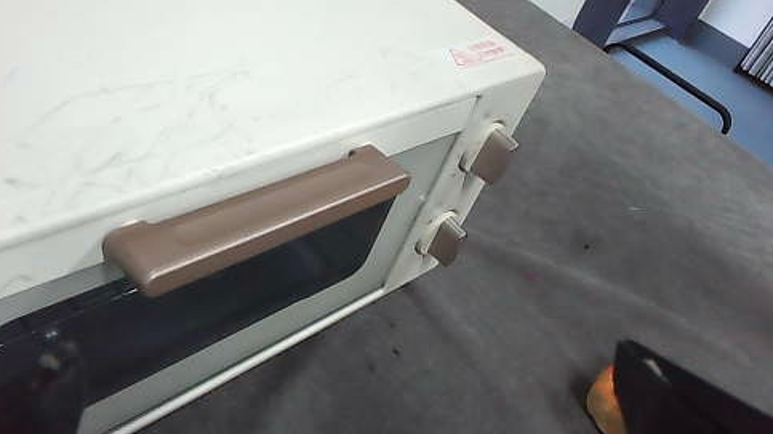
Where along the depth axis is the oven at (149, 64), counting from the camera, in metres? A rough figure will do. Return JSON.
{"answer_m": 0.31}
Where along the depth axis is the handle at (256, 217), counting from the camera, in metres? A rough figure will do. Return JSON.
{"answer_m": 0.28}
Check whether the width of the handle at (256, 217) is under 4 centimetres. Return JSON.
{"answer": true}
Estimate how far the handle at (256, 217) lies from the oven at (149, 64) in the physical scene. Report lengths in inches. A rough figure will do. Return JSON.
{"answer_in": 3}
